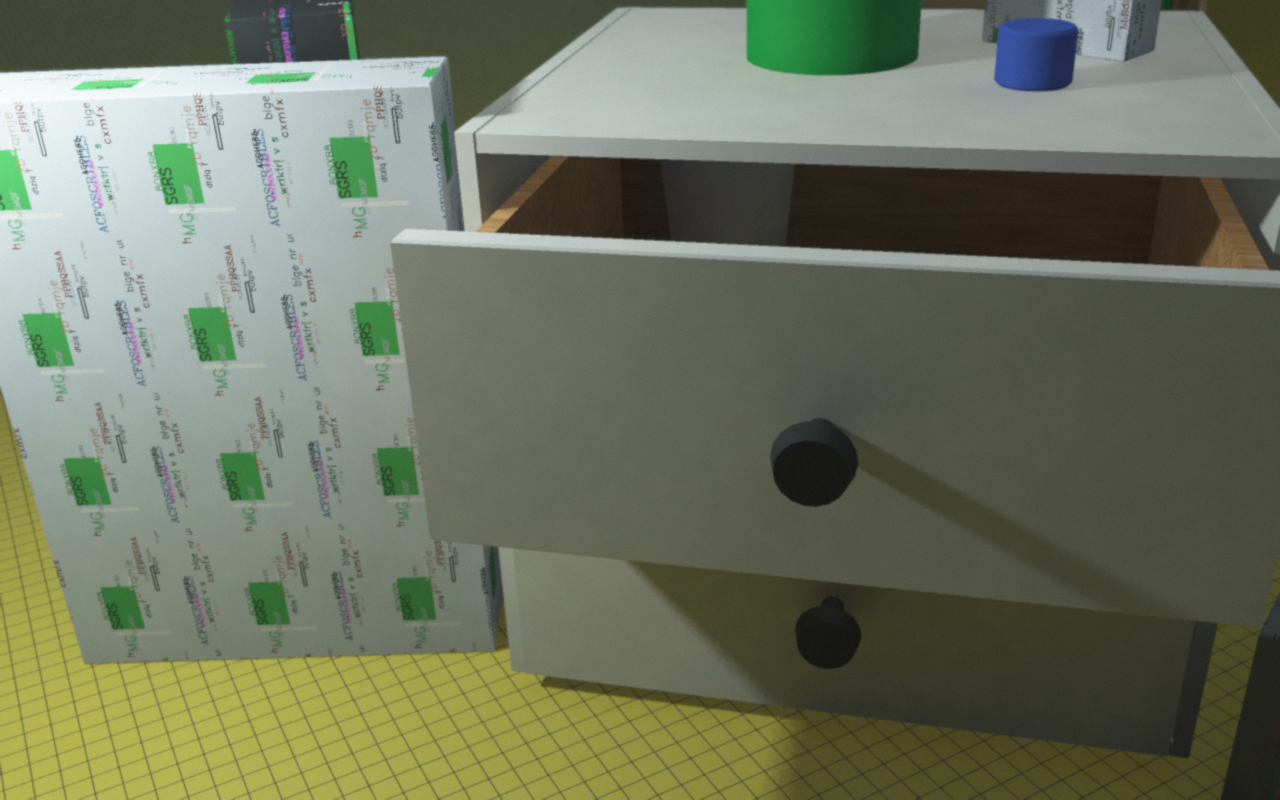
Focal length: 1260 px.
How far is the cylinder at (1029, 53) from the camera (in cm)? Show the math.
Actual span ≈ 3.1 cm
Edge pixels: (997, 51), (1074, 58)
Span in the image = sqrt((1074 - 997)^2 + (58 - 51)^2) = 77 px
Distance from the camera = focal length * actual span / span in the image = 1260 * 3.1 / 77 = 50.7 cm
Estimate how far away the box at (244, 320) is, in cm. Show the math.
Actual span ≈ 29.0 cm
Edge pixels: (235, 65), (257, 657)
Span in the image = sqrt((257 - 235)^2 + (657 - 65)^2) = 592 px
Distance from the camera = focal length * actual span / span in the image = 1260 * 29.0 / 592 = 61.7 cm
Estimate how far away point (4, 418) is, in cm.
88.9
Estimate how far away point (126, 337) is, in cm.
55.8
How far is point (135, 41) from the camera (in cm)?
208.8
